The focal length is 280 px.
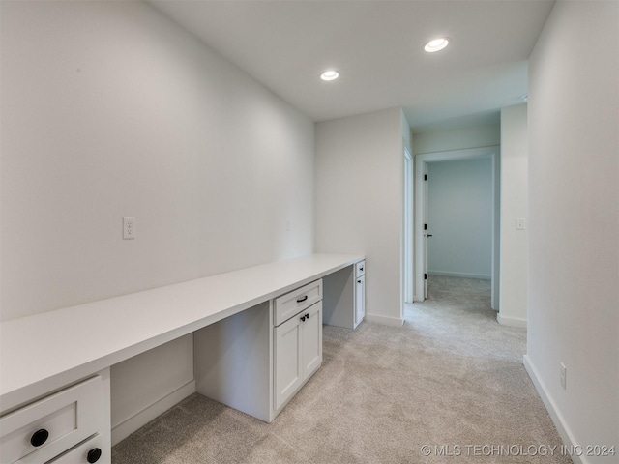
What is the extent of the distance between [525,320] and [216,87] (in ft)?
12.3

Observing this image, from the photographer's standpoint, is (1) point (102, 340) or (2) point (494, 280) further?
(2) point (494, 280)

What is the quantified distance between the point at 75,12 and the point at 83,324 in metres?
1.39

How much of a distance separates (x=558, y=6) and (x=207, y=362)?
2.93 metres

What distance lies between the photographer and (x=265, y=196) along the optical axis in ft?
8.37

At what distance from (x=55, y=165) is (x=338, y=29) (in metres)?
1.74

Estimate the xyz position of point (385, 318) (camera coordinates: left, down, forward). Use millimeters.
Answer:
(-855, 975, 3154)

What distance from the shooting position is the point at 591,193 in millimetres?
1177

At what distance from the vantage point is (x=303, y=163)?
321 cm

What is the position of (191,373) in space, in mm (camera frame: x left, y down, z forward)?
(793, 949, 1875)

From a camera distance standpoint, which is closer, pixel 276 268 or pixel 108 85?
pixel 108 85

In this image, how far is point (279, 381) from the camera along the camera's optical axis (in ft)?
5.37

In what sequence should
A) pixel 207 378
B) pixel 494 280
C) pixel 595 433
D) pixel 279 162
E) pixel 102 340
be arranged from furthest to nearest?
1. pixel 494 280
2. pixel 279 162
3. pixel 207 378
4. pixel 595 433
5. pixel 102 340

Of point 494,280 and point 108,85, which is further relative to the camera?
point 494,280

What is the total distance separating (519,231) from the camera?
10.2 feet

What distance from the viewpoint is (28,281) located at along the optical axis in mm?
1146

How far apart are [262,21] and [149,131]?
966mm

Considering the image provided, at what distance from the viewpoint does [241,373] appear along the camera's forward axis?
65.9 inches

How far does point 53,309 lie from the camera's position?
3.99 feet

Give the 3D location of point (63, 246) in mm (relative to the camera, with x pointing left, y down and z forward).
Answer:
(1098, 67, 1249)

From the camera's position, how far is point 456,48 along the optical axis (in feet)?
6.56

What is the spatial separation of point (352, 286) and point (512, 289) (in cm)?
181

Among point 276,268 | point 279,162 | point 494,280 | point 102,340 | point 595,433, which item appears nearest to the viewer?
point 102,340
